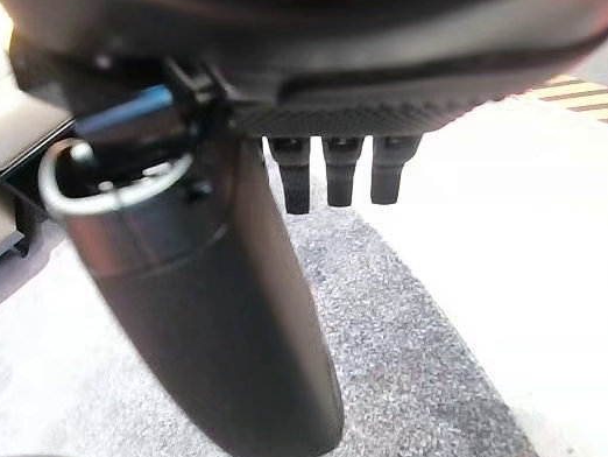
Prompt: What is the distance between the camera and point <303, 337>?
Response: 69 millimeters

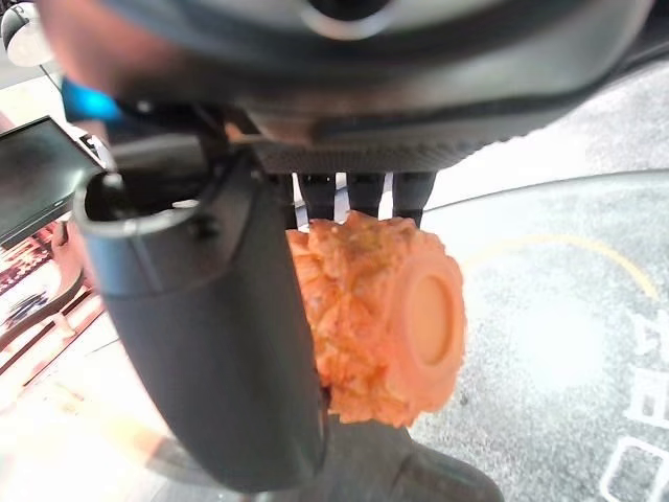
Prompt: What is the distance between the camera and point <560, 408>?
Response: 98 millimeters

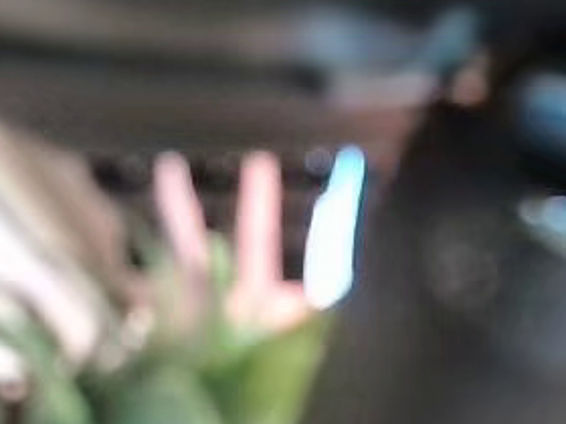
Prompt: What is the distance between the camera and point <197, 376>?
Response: 94 millimeters

